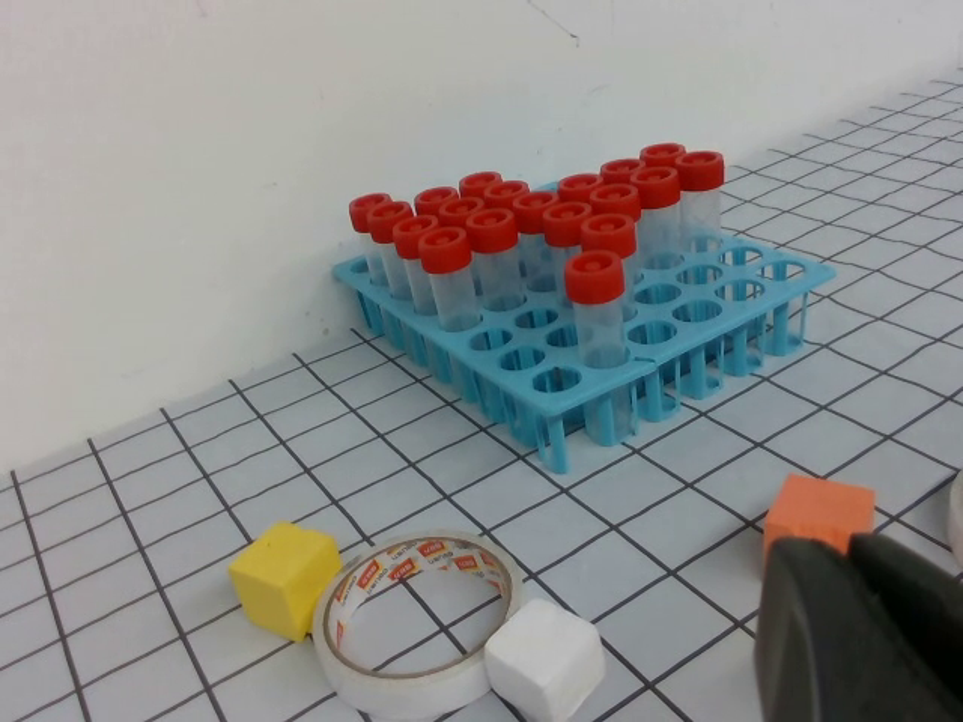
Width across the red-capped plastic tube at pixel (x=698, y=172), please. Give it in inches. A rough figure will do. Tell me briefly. Approximately 1 in.
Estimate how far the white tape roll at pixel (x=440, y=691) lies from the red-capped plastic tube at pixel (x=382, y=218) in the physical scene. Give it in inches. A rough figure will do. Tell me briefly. Approximately 12 in.
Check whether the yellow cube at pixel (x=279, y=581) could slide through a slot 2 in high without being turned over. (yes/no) Yes.
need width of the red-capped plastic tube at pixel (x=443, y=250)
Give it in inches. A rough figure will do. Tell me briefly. Close to 1 in.
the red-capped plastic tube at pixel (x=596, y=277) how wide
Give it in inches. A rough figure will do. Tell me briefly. Looks like 1 in.
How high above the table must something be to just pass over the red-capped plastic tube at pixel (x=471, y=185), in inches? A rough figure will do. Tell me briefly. It reaches 4 in.
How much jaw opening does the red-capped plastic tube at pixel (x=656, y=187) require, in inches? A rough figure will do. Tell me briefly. About 1 in.
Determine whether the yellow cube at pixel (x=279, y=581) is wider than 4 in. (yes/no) No.
